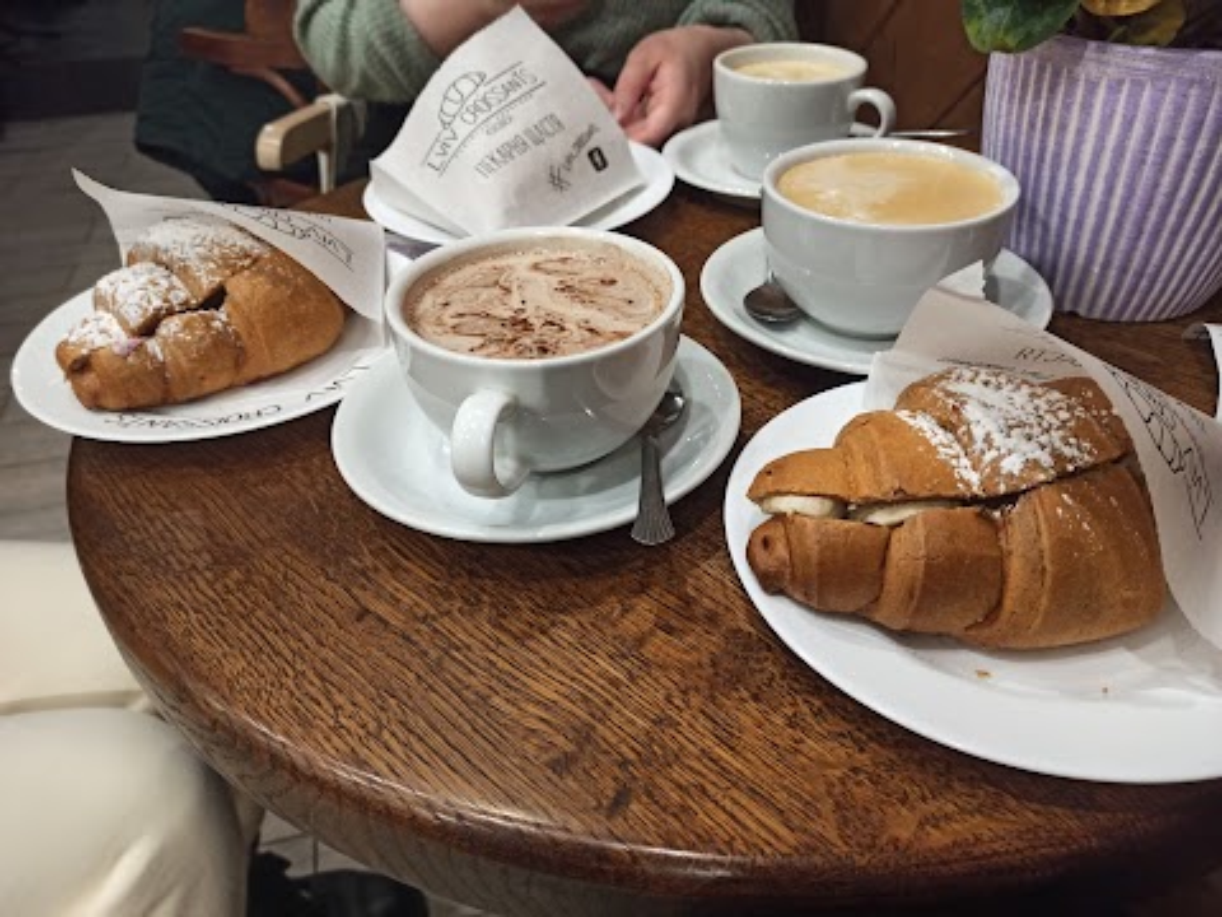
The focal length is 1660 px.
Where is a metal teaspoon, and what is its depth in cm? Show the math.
Location: (653, 472)
Endpoints: (647, 543), (670, 383)
Apparent size = sqrt((670 - 647)**2 + (543 - 383)**2) = 162 px
Real size ~ 6.3 cm
Depth = focal length * real size / apparent size = 1660 * 6.3 / 162 = 64.6 cm
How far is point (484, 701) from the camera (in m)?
0.581
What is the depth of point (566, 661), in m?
0.597
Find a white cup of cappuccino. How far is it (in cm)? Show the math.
Location: (535, 347)
Endpoints: (408, 385), (681, 304)
Apparent size = sqrt((681 - 408)**2 + (385 - 304)**2) = 285 px
Real size ~ 11.2 cm
Depth = focal length * real size / apparent size = 1660 * 11.2 / 285 = 65.2 cm
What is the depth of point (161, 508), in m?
0.674
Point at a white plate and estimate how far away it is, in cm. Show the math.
Location: (540, 503)
Endpoints: (342, 472), (729, 447)
Apparent size = sqrt((729 - 342)**2 + (472 - 447)**2) = 388 px
Real size ~ 15.7 cm
Depth = focal length * real size / apparent size = 1660 * 15.7 / 388 = 67.2 cm
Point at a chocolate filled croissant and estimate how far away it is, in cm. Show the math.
Location: (971, 515)
Endpoints: (752, 495), (1154, 526)
Apparent size = sqrt((1154 - 752)**2 + (526 - 495)**2) = 403 px
Real size ~ 13.8 cm
Depth = focal length * real size / apparent size = 1660 * 13.8 / 403 = 56.8 cm
